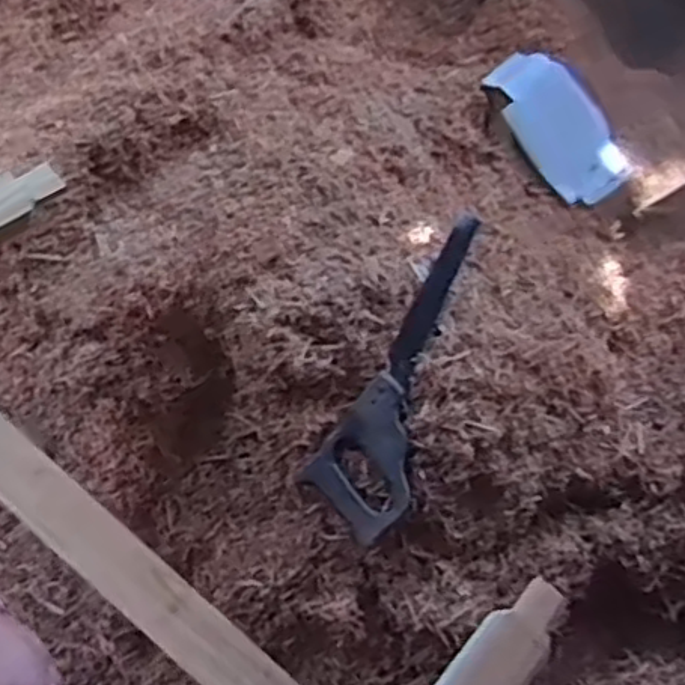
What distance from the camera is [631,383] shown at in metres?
1.032

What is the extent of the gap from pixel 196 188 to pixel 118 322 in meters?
0.173

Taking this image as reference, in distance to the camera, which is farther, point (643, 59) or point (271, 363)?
point (643, 59)

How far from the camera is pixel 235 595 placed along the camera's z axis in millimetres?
963

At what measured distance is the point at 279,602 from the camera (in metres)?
0.965

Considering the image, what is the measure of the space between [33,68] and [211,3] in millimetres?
228

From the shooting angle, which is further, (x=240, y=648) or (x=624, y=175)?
(x=624, y=175)

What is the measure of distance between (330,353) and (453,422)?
0.145 m

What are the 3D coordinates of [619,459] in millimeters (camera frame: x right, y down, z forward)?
(309, 133, 1006)

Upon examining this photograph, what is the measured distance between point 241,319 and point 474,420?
0.263m

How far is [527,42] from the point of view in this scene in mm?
1154

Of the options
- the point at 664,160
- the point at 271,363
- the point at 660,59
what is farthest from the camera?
the point at 660,59

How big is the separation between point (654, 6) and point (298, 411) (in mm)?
879

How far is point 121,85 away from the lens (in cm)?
96.5

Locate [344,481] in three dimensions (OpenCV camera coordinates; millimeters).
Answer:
(1, 145, 902)

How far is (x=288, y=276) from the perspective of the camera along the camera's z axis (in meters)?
0.898

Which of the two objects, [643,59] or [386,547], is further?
[643,59]

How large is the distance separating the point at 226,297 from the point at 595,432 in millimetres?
437

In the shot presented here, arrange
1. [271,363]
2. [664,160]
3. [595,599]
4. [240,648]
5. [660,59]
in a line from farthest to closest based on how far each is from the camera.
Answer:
1. [660,59]
2. [664,160]
3. [595,599]
4. [271,363]
5. [240,648]

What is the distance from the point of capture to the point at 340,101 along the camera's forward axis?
0.995 m

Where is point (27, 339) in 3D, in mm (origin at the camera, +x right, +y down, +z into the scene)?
(-372, -4, 992)

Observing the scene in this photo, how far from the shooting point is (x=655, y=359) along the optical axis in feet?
3.450

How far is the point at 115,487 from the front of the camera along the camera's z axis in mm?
969
